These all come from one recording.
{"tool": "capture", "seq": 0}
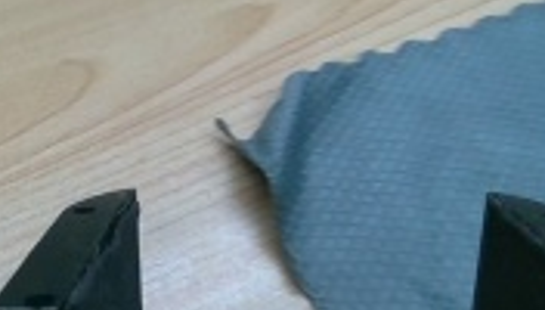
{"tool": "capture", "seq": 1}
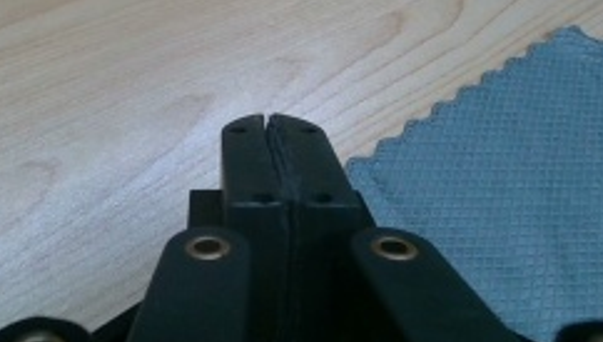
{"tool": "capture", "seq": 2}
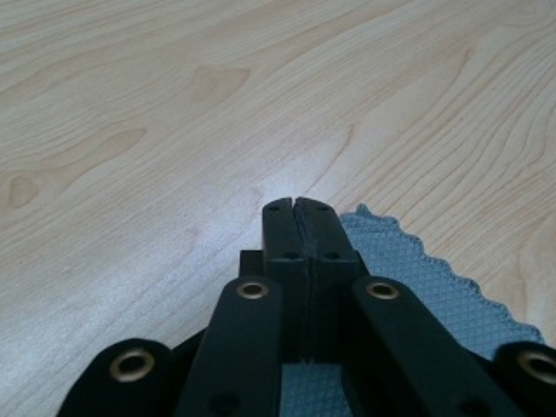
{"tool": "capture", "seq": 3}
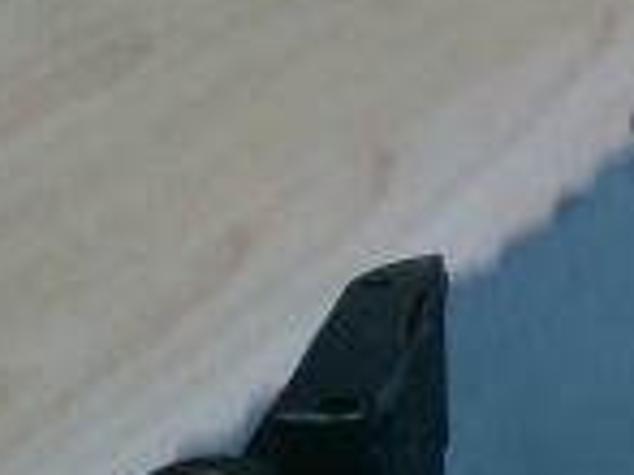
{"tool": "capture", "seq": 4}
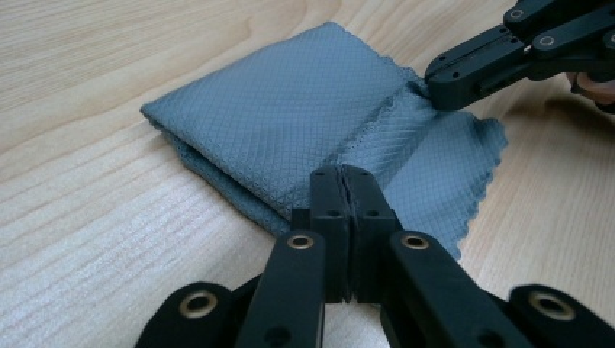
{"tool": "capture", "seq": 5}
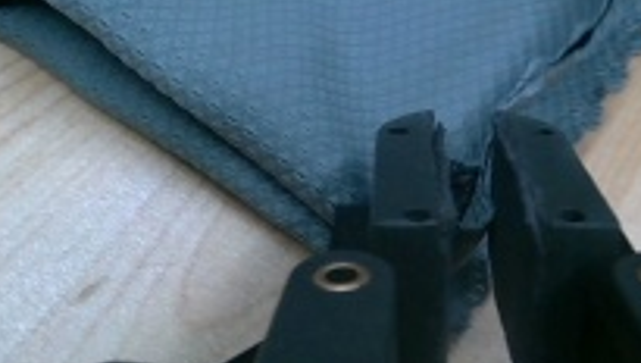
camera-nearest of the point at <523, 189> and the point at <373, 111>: point at <523, 189>
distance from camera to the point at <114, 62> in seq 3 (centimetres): 22
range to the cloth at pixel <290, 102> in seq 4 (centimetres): 14
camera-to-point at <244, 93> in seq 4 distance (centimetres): 13
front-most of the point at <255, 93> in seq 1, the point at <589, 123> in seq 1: point at <255, 93> in seq 1
